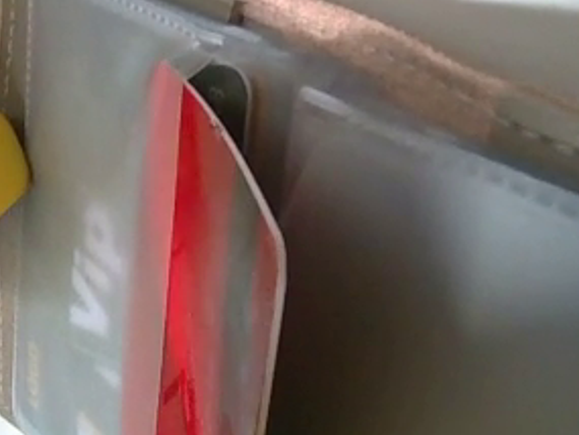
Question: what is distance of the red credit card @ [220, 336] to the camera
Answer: 0.099 metres

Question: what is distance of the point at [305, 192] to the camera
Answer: 0.091 metres

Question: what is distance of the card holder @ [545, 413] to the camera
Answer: 0.073 metres

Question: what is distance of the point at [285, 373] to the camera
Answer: 0.098 metres

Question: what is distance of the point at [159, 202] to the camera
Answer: 0.111 metres

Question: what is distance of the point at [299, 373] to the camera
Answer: 0.096 metres

